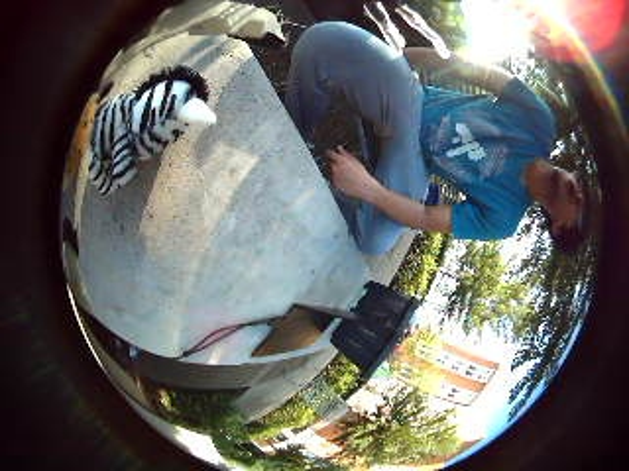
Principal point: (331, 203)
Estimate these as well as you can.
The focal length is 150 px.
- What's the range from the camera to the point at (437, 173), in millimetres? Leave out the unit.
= 416
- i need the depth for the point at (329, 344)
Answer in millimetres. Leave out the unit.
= 820
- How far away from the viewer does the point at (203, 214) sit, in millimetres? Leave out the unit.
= 171
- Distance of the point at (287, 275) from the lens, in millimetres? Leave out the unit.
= 331
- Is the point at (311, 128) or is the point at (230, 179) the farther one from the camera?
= point at (311, 128)
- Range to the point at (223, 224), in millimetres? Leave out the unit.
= 197
